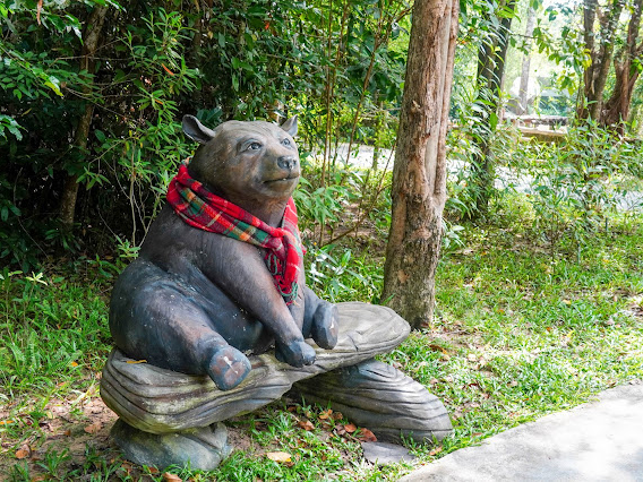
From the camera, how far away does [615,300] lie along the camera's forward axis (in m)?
5.34

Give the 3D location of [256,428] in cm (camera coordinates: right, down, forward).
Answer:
(-32, 91, 326)

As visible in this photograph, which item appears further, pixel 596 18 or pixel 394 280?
pixel 596 18

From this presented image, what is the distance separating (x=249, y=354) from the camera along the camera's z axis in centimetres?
283

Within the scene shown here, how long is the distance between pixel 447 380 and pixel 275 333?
61.7 inches

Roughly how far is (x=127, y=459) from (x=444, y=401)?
1.75 m

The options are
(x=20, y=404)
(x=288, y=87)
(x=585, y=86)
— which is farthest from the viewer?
(x=585, y=86)

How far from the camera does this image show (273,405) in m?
3.44

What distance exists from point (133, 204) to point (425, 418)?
2.50 metres

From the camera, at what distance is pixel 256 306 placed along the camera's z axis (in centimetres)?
267

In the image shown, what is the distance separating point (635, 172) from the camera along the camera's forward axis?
6.50 meters

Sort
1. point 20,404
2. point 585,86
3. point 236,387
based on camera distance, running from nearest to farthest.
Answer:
point 236,387 < point 20,404 < point 585,86

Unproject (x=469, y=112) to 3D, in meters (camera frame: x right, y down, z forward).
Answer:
(1.24, -1.08, 5.68)

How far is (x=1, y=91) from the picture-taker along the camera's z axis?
174 inches

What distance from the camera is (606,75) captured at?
7581 mm

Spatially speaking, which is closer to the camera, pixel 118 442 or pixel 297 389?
pixel 118 442

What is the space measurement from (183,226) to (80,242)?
2643 millimetres

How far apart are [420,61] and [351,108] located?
1.44 metres

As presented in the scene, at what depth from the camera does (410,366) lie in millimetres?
4029

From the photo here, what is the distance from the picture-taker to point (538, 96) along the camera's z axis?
608 centimetres

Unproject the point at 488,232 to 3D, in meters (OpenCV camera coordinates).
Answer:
(1.73, -0.09, 6.99)

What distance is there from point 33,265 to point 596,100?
20.3 feet
